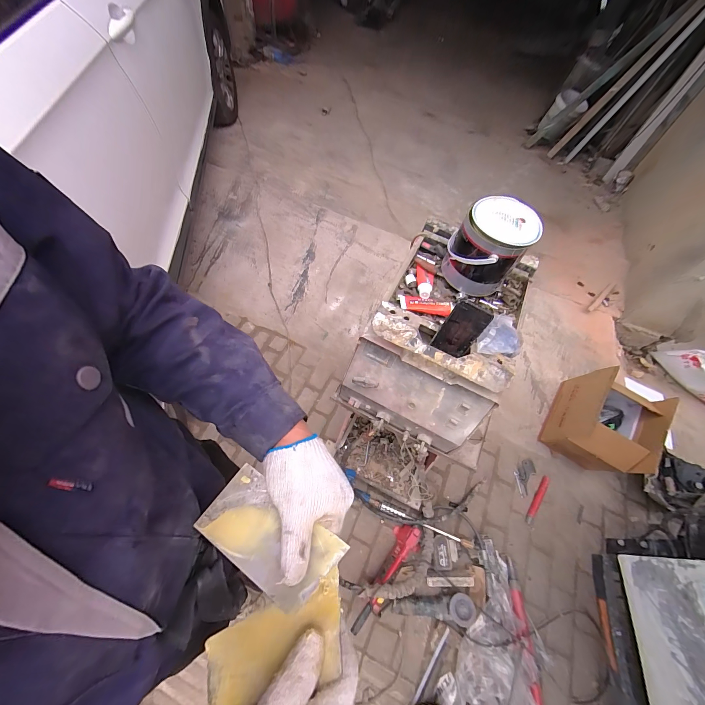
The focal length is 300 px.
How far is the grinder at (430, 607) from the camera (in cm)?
110.2
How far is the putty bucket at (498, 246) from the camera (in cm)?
70.9
